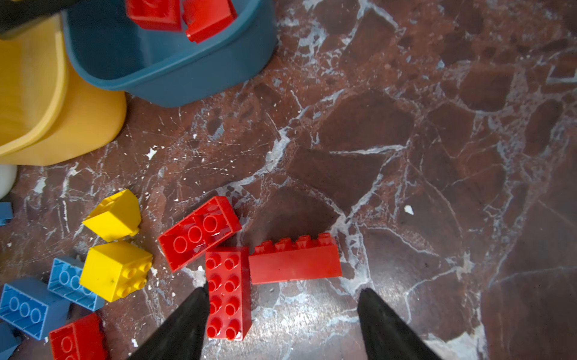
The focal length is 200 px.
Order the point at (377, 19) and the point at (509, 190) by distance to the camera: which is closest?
The point at (509, 190).
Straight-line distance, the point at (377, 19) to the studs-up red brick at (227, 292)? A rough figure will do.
About 10 inches.
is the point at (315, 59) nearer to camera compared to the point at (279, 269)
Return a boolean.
False
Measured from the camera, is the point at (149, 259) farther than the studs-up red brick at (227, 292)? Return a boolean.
True
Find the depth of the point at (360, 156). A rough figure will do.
About 7 inches.
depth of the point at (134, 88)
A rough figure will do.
About 6 inches.
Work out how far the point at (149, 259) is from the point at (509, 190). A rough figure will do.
About 12 inches.
